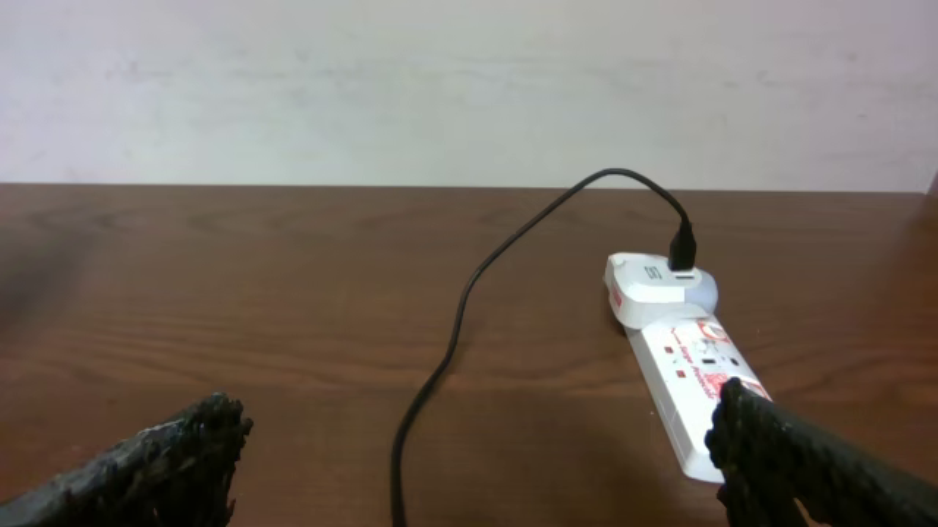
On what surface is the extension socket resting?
The extension socket is resting on a brown wooden surface.

How long is a straight line from the fingertips to the power strip at 682,368?
~23.4cm.

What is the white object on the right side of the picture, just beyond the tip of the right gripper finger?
It is a white power strip with an adapter plugged into its far end.

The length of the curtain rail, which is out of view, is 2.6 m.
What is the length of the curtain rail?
2.6 m

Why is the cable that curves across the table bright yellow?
The cable is black, not bright yellow.

